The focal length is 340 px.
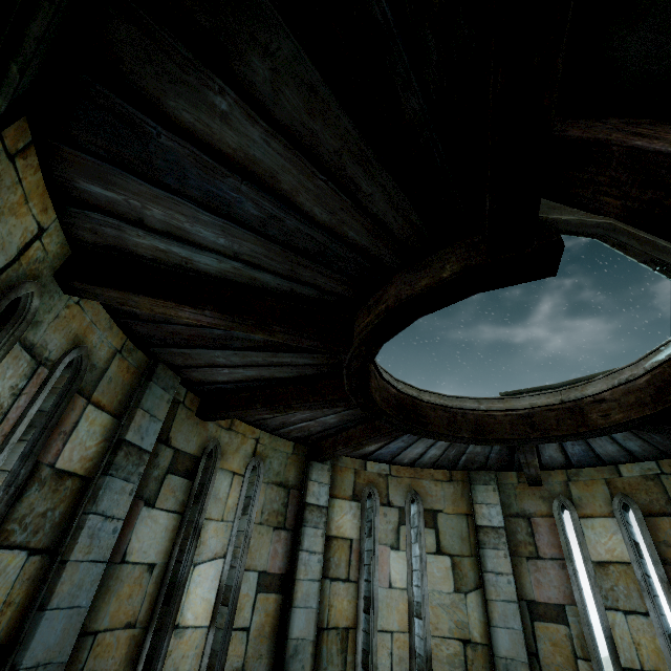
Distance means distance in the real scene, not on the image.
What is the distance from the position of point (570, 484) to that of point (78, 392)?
307 inches

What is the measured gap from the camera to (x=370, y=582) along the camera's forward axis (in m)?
5.95

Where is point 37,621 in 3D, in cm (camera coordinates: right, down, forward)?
(-250, 240, 281)

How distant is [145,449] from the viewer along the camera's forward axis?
398 centimetres

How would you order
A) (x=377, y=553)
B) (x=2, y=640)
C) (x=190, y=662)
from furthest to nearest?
(x=377, y=553) → (x=190, y=662) → (x=2, y=640)

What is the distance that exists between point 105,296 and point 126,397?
157 centimetres

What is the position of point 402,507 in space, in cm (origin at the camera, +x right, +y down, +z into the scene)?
(133, 346, 672)

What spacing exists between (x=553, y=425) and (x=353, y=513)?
3.93m

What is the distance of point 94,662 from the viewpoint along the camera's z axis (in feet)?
11.0

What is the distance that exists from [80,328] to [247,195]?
7.28ft

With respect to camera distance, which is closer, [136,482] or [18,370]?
[18,370]

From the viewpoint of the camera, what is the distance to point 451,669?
17.7 ft

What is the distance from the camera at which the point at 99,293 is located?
111 inches

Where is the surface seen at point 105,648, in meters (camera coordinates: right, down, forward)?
(-2.38, 3.23, 3.46)

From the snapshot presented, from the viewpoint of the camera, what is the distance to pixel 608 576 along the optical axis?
17.6 feet

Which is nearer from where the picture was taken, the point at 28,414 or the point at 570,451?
the point at 28,414

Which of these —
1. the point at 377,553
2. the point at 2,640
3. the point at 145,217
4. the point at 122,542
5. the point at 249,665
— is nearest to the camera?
the point at 145,217

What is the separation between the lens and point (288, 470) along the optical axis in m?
6.21

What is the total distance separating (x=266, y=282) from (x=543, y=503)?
6.68 metres

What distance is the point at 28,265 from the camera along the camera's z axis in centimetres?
240

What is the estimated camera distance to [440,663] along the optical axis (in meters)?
5.43

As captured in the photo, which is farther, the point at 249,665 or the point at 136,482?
the point at 249,665

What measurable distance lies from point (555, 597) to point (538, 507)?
4.37ft
